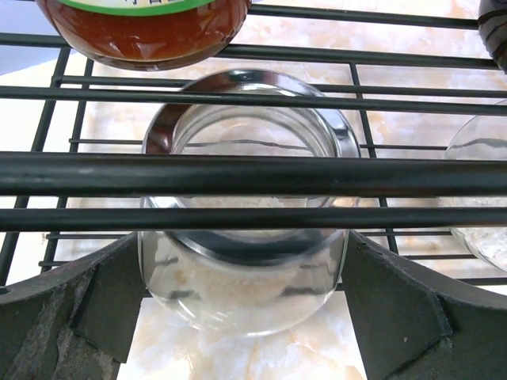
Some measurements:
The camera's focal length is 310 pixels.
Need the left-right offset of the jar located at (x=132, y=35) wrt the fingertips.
Around 2.2 centimeters left.
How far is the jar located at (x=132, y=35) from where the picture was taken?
The jar located at (x=132, y=35) sits about 6.4 centimeters away.
